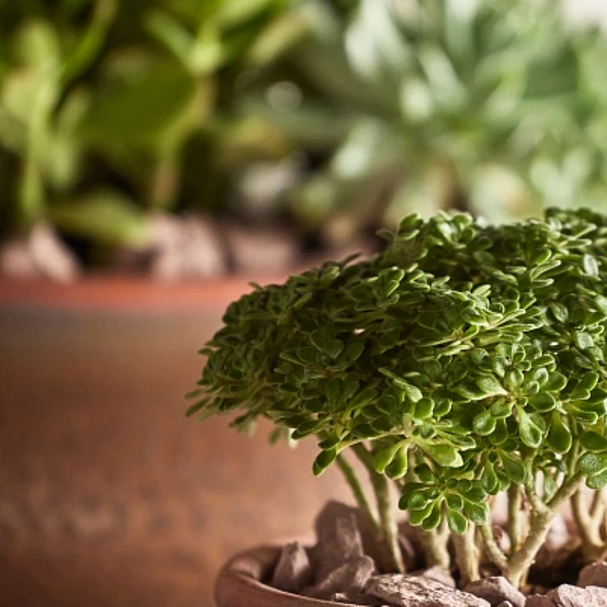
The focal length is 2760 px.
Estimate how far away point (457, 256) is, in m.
0.867
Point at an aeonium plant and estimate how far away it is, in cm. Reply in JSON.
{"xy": [504, 386], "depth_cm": 82.9}
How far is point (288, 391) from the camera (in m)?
0.857
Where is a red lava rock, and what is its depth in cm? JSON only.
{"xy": [423, 595], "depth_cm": 85.6}
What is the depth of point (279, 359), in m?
0.867
